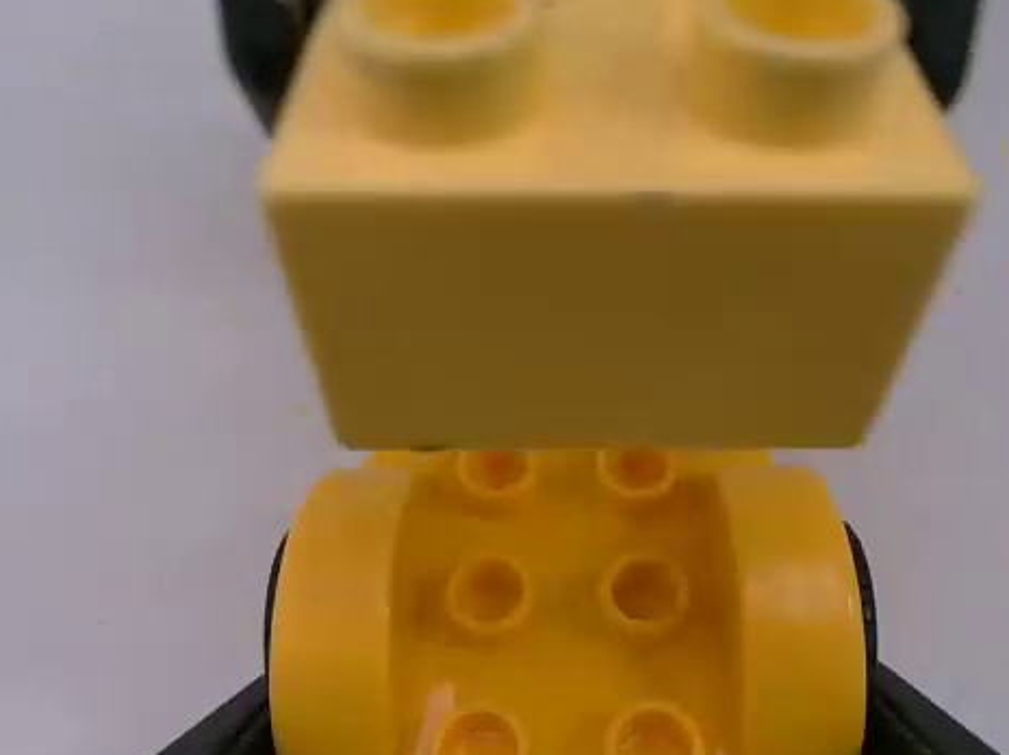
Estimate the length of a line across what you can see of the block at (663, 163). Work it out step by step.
True span ≈ 4.0 cm
Edge pixels: (267, 166), (964, 161)
Span in the image = sqrt((964 - 267)^2 + (166 - 161)^2) = 697 px
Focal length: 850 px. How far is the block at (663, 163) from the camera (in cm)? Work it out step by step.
Depth = focal length * true span / span in the image = 850 * 4.0 / 697 = 4.9 cm
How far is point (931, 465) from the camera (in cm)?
12.6
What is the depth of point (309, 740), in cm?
7.7
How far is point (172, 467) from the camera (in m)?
0.13
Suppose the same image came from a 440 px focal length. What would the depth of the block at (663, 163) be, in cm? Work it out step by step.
Depth = focal length * true span / span in the image = 440 * 4.0 / 697 = 2.5 cm
